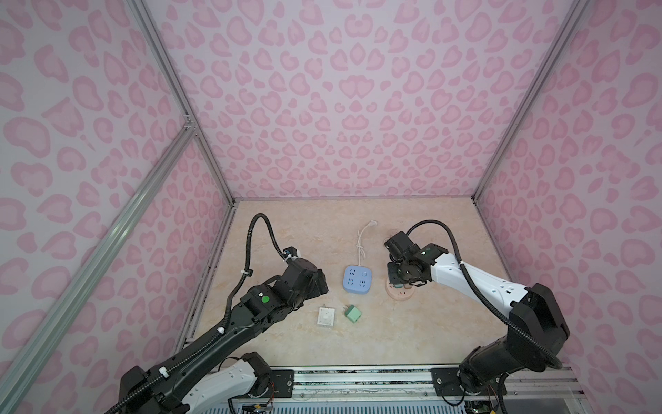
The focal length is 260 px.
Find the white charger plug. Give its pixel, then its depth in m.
(325, 315), 0.853 m
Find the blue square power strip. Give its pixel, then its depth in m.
(358, 279), 0.935 m
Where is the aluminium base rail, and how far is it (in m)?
(375, 386), 0.759 m
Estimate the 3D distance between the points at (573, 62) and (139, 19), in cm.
122.7
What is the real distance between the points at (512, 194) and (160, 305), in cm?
132.2
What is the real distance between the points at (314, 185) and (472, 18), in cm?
80.0
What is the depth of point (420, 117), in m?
0.97
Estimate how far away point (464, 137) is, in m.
1.03
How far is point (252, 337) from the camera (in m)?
0.50
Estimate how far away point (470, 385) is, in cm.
65.8
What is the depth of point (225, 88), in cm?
88.4
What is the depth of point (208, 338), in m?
0.46
